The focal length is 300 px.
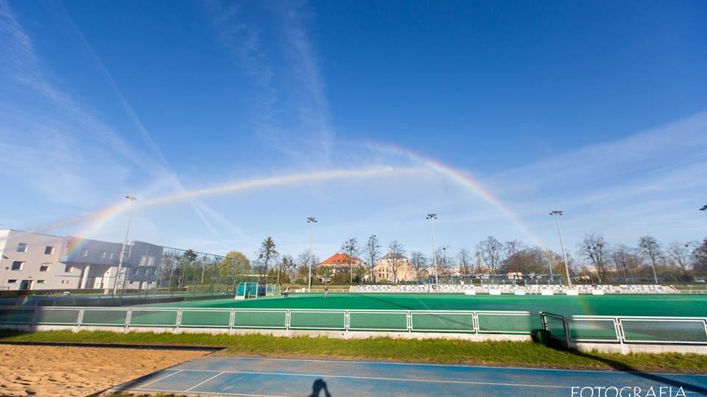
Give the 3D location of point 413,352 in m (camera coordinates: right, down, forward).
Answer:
(2.23, 5.73, 11.16)

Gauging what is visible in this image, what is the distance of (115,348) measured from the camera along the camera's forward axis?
12367 millimetres

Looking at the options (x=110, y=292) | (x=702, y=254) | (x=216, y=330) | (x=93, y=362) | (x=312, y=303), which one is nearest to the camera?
(x=93, y=362)

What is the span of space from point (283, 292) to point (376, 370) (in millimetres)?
40549

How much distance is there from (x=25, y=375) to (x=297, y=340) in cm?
837

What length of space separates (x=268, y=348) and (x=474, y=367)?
25.4 feet

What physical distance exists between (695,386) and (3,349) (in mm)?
23023

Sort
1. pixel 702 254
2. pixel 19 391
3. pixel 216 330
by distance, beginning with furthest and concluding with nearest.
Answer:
1. pixel 702 254
2. pixel 216 330
3. pixel 19 391

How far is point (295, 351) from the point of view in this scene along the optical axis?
1165 cm

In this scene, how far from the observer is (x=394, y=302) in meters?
32.3

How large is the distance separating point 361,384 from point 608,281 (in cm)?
8818

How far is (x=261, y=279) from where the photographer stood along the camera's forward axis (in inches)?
2579

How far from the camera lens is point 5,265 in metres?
42.0

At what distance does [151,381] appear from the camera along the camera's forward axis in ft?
27.3

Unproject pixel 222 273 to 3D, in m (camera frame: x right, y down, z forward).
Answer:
(-16.87, 9.74, 38.78)

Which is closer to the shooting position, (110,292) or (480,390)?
(480,390)

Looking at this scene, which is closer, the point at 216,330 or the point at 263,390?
the point at 263,390

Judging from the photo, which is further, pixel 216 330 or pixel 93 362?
pixel 216 330

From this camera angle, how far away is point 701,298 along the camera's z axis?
107 ft

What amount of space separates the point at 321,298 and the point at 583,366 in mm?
32406

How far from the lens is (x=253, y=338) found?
13.4 metres

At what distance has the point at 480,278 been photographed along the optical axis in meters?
53.7

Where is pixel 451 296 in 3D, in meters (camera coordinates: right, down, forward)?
(13.47, 13.47, 41.19)
